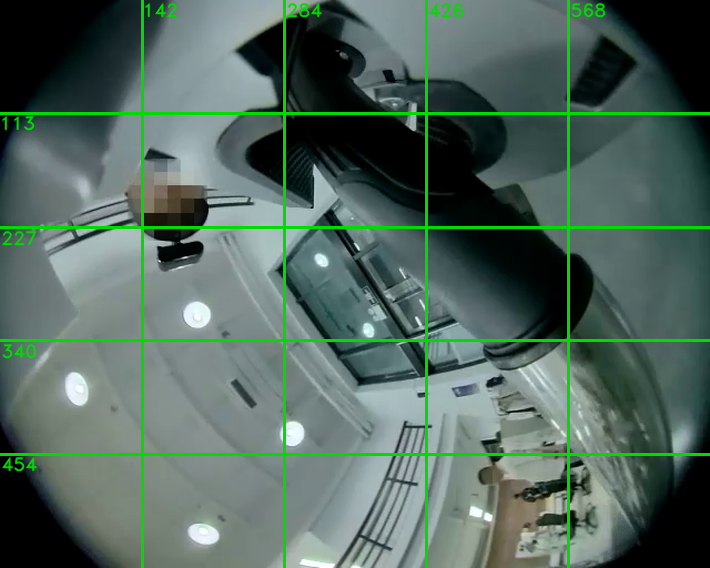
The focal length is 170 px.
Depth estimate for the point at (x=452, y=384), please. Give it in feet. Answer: 8.1 ft.
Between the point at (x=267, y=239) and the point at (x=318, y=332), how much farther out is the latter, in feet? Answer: 2.4 ft.
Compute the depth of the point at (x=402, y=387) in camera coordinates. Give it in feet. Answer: 10.0 ft.
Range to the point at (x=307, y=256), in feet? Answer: 11.1 ft.
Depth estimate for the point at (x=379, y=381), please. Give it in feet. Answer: 12.0 ft.
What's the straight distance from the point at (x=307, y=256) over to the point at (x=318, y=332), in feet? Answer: 5.9 ft.
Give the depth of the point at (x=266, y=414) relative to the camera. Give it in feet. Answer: 9.5 ft.
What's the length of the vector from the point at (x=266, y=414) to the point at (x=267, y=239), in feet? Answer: 12.4 ft.
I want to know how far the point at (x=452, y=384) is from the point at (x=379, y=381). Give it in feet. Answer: 5.6 ft.
